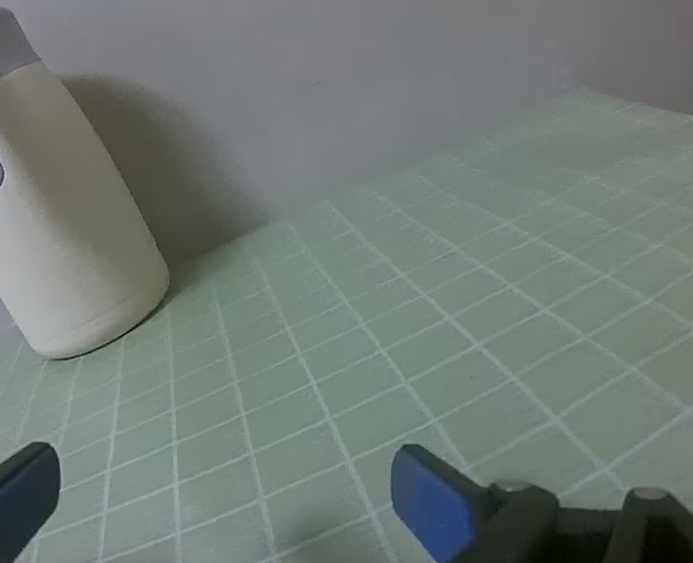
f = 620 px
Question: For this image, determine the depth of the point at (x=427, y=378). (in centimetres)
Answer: 27.2 centimetres

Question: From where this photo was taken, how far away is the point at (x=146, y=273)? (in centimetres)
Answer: 45.7 centimetres

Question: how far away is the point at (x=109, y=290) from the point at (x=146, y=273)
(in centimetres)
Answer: 3.6 centimetres

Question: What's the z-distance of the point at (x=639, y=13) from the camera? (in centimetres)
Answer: 59.0 centimetres

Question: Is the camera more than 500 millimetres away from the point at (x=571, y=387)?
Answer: no

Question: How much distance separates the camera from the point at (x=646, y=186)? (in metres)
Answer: 0.359 metres

